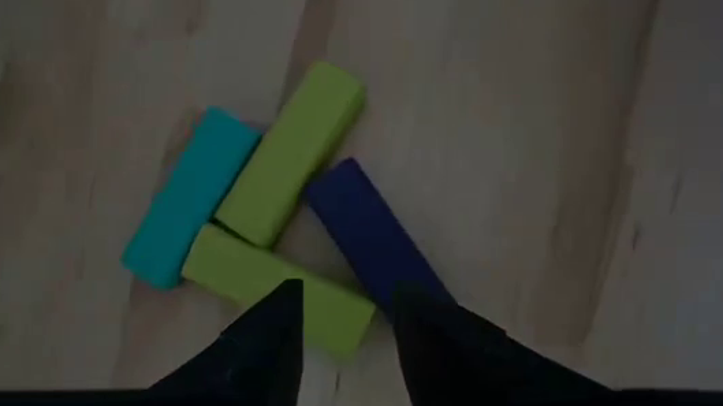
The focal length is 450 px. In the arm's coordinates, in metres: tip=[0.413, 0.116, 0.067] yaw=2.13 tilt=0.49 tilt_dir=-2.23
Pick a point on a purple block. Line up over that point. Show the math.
Purple block: pixel (376, 245)
Going straight down, the gripper lands at: (364, 286)
Error right in the picture: about 0.005 m
Error up in the picture: about 0.016 m
Picture right, in the arm's axes = (cos(yaw), sin(yaw)) = (cos(2.13), sin(2.13)) = (-0.531, 0.848)
Picture up, in the arm's axes = (-sin(yaw), cos(yaw)) = (-0.848, -0.531)
Move = error right * picture right + error up * picture up = 0.005 * (-0.531, 0.848) + 0.016 * (-0.848, -0.531) = (-0.016, -0.004) m
Target = tip + move = (0.413, 0.116) + (-0.016, -0.004) = (0.397, 0.112) m
Distance to move = sqrt((-0.016)^2 + (-0.004)^2) = 0.016 m
Lined up before the move (within 0.02 m)? 0.016 < 0.02, so yes
